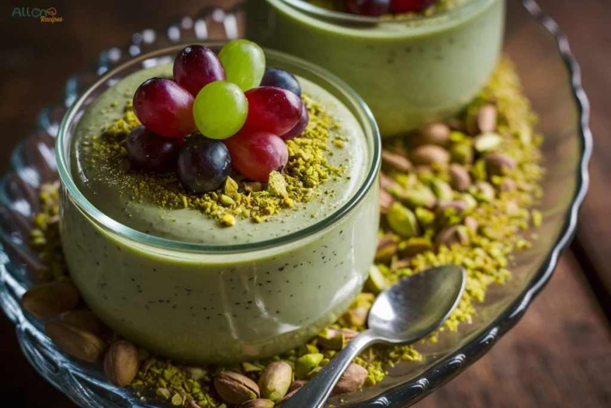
(1) What distance is the red grape at (256, 153) from the camera at?
A: 34.1 centimetres B: 65.8 centimetres C: 17.7 centimetres
Solution: A
(2) Work out how far the dark purple grape at (203, 163) is from the grape cluster garnish at (217, 117). (Unit: centimetres)
Solution: 1.4 centimetres
(3) Give me the width of the dark purple grape at (203, 163), please. (Unit: centimetres)
Solution: 1.7 centimetres
(4) the grape cluster garnish at (217, 117), width
A: 2.8 centimetres B: 5.5 centimetres C: 10.8 centimetres
Solution: B
(5) What's the depth to the spoon bowl at (417, 304)?
A: 124.1 centimetres B: 38.7 centimetres C: 57.1 centimetres D: 84.2 centimetres
Solution: B
